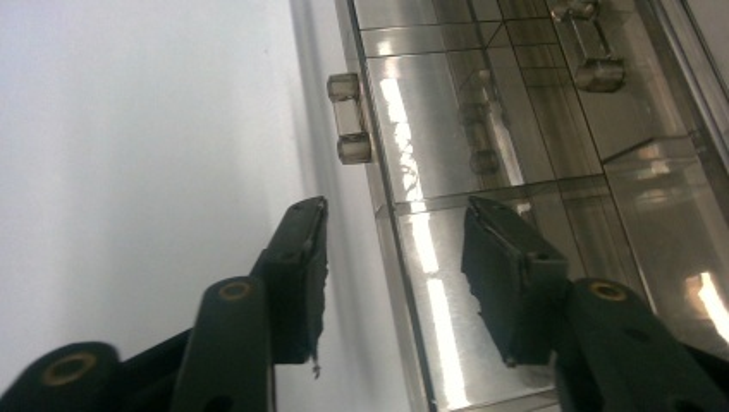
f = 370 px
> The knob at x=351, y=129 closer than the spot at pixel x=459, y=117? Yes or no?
yes
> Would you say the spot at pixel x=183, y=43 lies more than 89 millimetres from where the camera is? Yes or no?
yes
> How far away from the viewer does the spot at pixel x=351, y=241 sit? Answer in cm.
Close to 17.4 centimetres.
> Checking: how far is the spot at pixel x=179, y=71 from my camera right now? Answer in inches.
7.2 inches from the camera.
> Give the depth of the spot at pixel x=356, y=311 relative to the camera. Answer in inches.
Estimated at 6.5 inches.
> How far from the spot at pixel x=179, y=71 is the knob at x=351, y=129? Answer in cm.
It's about 11.0 centimetres.
